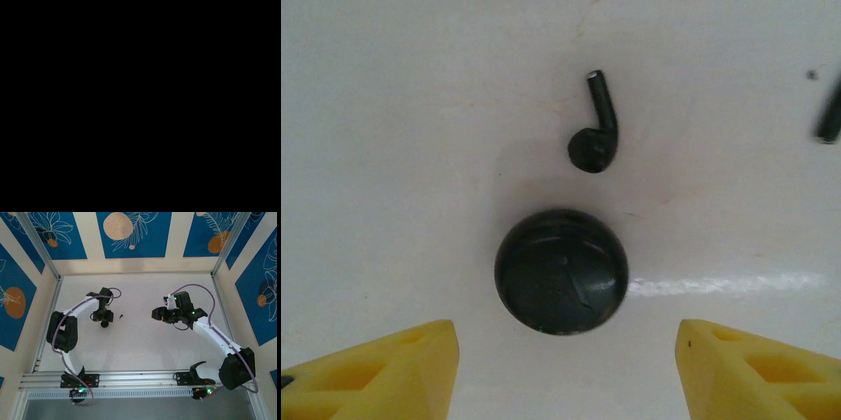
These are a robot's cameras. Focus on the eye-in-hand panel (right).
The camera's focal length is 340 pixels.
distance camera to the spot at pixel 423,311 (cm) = 15.2
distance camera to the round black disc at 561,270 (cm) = 11.8
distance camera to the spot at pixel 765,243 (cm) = 13.0
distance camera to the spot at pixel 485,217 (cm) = 13.5
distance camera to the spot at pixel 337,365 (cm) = 6.7
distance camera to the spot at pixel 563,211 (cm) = 12.5
